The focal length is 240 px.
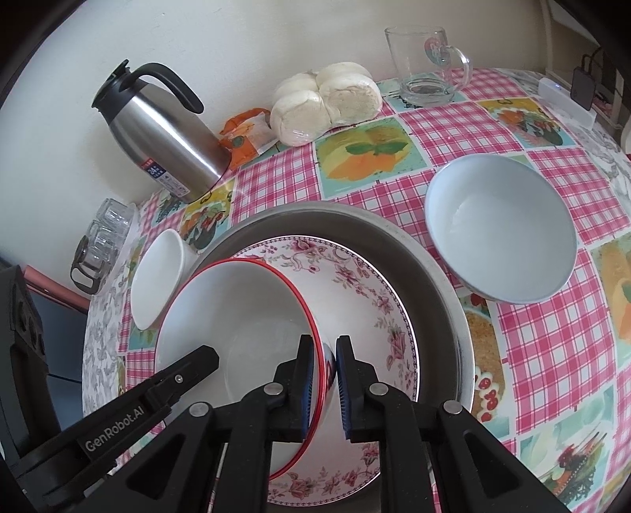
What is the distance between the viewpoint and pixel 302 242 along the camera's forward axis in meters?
0.157

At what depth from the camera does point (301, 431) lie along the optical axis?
0.210ft

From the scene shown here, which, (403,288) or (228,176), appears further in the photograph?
(228,176)

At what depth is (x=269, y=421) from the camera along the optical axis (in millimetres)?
67

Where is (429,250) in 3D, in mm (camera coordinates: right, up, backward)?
(88, 22, -180)

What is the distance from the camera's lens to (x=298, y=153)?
288 mm

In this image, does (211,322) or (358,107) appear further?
(358,107)

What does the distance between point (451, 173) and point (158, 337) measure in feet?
0.728

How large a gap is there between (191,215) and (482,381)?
0.423 meters

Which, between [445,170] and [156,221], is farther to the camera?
[156,221]

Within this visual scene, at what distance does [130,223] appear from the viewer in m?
0.457

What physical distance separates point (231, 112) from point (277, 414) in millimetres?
506

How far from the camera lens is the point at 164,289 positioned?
0.900 feet

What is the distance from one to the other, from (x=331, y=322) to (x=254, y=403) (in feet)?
0.287

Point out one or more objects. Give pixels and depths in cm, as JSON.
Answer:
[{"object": "metal basin", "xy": [434, 268], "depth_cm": 11.4}]

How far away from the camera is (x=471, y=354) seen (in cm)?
9.2

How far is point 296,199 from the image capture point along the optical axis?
259 mm

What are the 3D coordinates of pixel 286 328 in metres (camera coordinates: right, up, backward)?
(-0.021, -0.032, -0.149)
